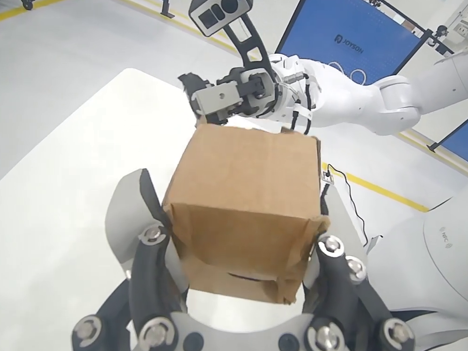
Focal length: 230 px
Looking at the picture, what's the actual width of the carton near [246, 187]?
7.2cm

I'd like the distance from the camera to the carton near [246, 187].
10.0cm

